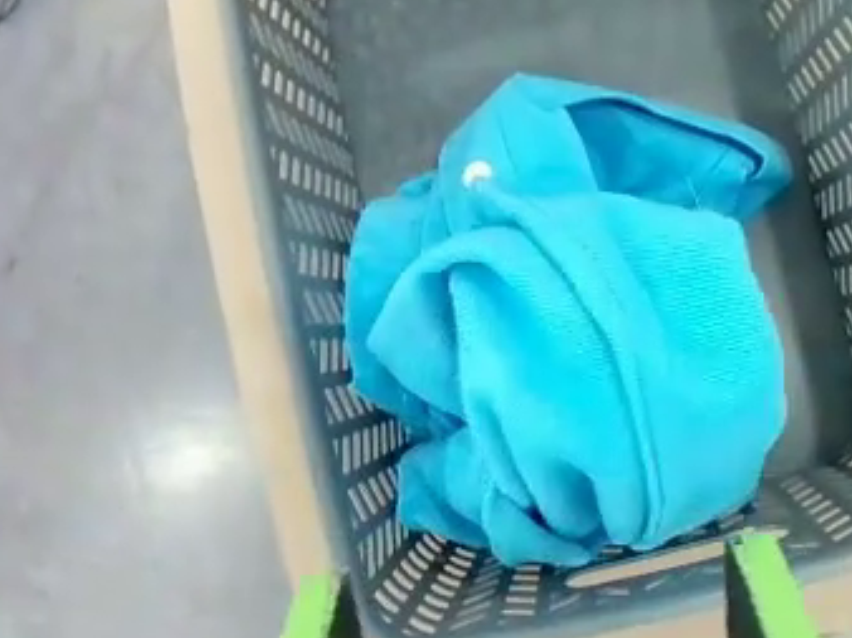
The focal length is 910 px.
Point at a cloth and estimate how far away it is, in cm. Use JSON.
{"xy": [558, 319], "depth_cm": 25.1}
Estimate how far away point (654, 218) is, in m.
0.27
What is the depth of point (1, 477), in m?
1.33
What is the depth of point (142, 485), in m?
1.31
